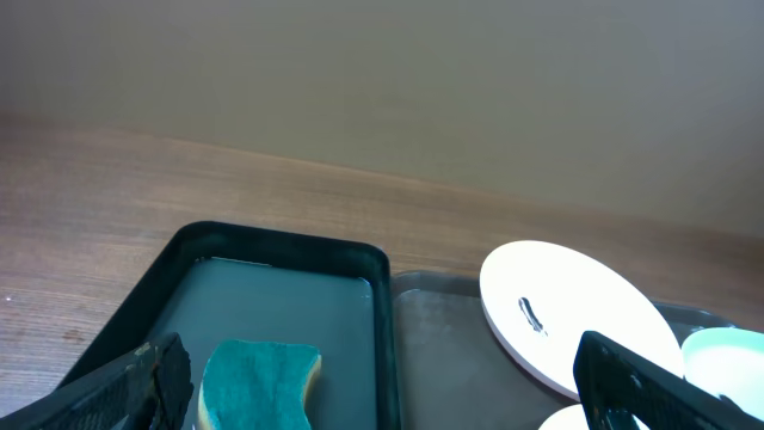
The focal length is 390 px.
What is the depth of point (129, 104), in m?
0.572
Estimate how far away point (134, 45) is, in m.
0.532
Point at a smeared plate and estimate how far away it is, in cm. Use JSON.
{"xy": [555, 296], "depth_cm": 39.7}
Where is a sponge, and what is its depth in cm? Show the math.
Pixel: (260, 374)
Edges: (201, 385), (310, 385)
Span in pixels = 310 − 201 = 109 px
True span ≈ 6.4 cm
Distance = focal length × true span ÷ span in pixels = 390 × 6.4 ÷ 109 = 22.9 cm
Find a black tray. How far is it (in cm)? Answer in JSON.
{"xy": [242, 282], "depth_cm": 34.7}
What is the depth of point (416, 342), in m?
0.327
